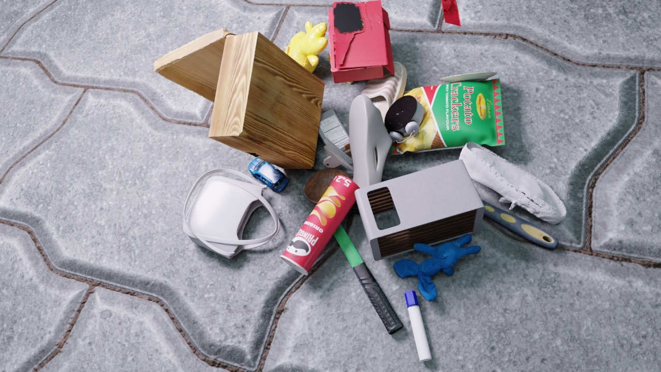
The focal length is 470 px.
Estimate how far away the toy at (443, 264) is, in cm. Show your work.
Endpoints: (471, 235), (419, 290)
Real size: about 15.4 cm
Size in pixels = sqrt((471 - 419)^2 + (290 - 235)^2) = 76 px
Distance = focal length * real size / size in pixels = 470 * 15.4 / 76 = 95.2 cm
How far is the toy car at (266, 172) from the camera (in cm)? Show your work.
Endpoints: (250, 161), (285, 186)
Real size: about 10.7 cm
Size in pixels = sqrt((285 - 250)^2 + (186 - 161)^2) = 43 px
Distance = focal length * real size / size in pixels = 470 * 10.7 / 43 = 117.0 cm
